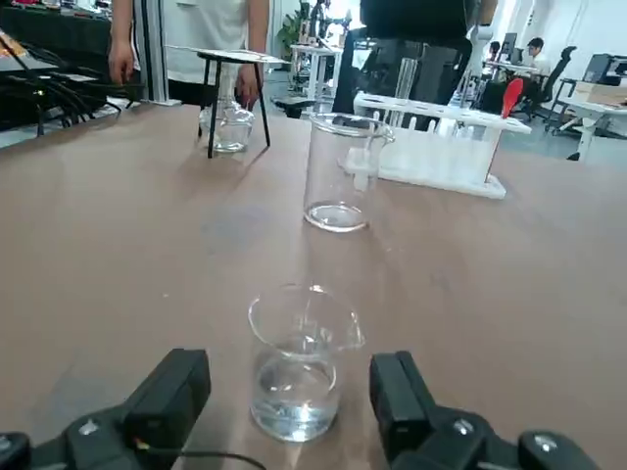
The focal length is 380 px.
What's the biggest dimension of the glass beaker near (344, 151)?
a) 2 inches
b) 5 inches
b

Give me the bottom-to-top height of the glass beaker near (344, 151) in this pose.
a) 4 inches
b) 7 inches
a

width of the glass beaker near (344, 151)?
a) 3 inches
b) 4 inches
a

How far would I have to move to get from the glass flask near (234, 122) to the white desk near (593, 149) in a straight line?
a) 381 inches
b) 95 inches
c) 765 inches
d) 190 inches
b

